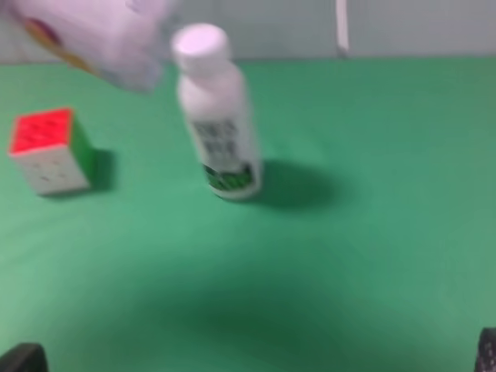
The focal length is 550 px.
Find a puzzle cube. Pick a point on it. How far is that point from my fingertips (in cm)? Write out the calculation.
Where the fingertips would meet: pixel (261, 362), depth ≈ 12.0 cm
Puzzle cube: pixel (53, 152), depth ≈ 49.8 cm
Forward = object depth − fingertip depth = 49.8 − 12.0 = 37.8 cm
Right of the fingertips ≈ -17.3 cm
Down from the fingertips ≈ -9.3 cm
Straight-line distance = √(forward² + right² + down²) = √(37.8² + (-17.3)² + (-9.3)²) = 42.6 cm
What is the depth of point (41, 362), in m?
0.116
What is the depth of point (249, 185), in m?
0.488
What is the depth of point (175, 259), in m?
0.469
